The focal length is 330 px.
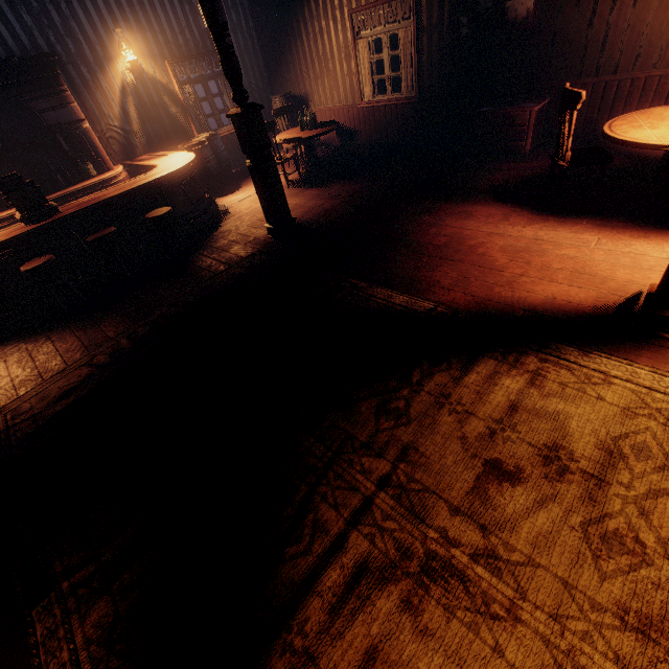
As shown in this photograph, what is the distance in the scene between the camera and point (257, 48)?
28.6 ft

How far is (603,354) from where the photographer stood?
7.83 ft

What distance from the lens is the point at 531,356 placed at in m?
2.48

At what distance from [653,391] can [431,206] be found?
359 cm

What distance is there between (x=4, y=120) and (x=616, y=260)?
947cm

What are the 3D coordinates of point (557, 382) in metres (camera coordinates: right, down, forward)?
(1.52, 0.32, 2.28)

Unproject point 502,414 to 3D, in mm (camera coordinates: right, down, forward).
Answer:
(1093, 521, 2180)

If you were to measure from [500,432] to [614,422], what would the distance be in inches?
25.6

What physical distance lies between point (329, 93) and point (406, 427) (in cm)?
885

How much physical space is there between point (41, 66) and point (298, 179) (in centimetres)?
470

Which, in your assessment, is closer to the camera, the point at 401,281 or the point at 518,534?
the point at 518,534

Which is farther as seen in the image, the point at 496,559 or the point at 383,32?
the point at 383,32

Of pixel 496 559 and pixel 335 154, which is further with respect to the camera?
pixel 335 154

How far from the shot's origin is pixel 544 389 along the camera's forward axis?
226 centimetres

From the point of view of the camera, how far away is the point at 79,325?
429 cm

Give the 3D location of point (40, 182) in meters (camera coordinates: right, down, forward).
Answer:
(-5.54, -2.86, 6.30)

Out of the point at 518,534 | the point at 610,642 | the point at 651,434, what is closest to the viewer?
the point at 610,642

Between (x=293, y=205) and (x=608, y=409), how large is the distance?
17.9ft

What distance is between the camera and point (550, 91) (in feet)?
18.0

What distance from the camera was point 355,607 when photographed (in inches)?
62.6

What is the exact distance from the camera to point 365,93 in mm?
7539

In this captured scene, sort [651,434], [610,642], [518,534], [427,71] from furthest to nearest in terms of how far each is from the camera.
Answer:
1. [427,71]
2. [651,434]
3. [518,534]
4. [610,642]

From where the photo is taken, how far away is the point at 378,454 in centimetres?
214
